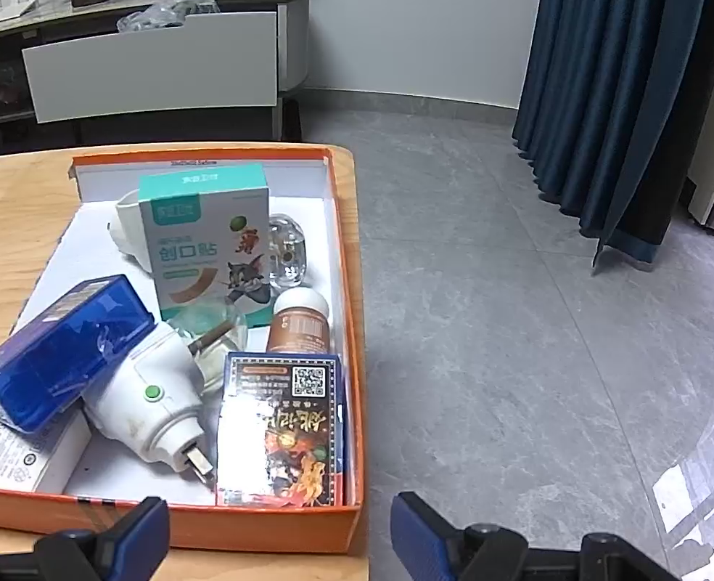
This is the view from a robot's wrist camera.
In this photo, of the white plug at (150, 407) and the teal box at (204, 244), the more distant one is the teal box.
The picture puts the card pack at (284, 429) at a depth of 248 mm.
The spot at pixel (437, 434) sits 777 mm from the camera.
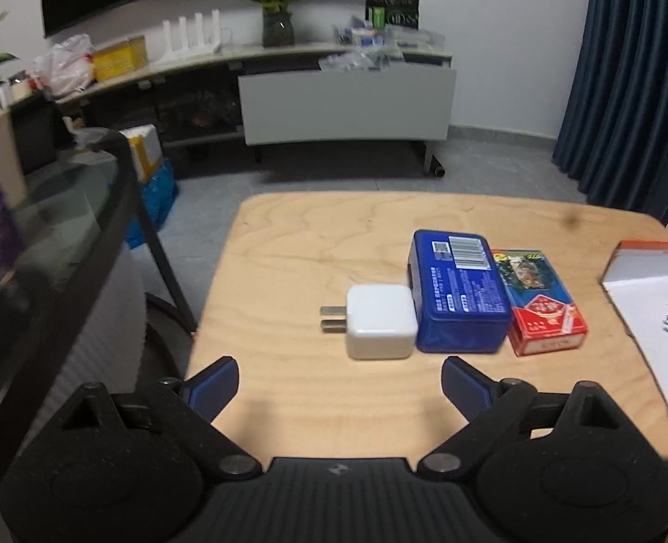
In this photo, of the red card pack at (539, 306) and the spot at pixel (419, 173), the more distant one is the spot at pixel (419, 173).
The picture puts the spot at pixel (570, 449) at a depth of 53 mm.
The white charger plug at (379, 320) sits 198 mm from the camera.
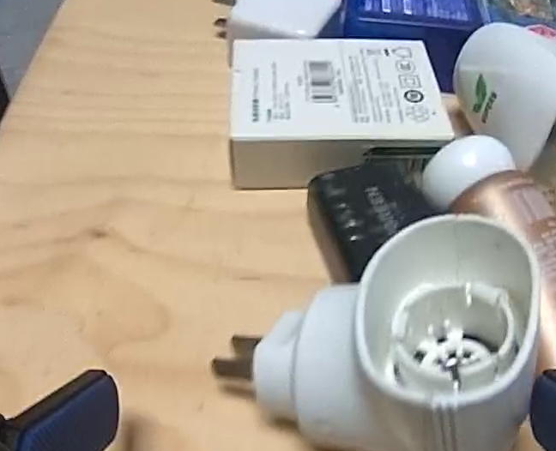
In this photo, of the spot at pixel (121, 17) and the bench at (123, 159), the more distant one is the spot at pixel (121, 17).
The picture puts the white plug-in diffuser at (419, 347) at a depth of 142 mm.
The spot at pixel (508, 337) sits 136 mm from the camera.
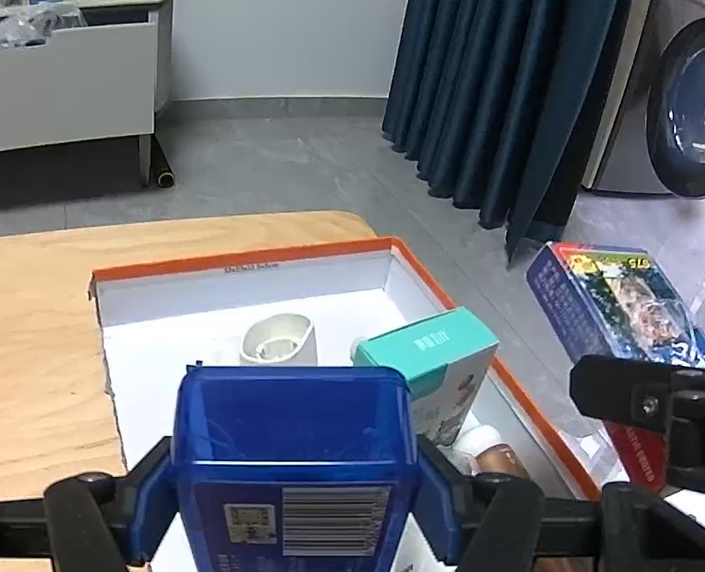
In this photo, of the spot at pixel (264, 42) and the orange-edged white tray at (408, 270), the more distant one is the spot at pixel (264, 42).
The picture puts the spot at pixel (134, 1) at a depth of 1050 mm.
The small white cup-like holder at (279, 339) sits 342 mm from the camera.
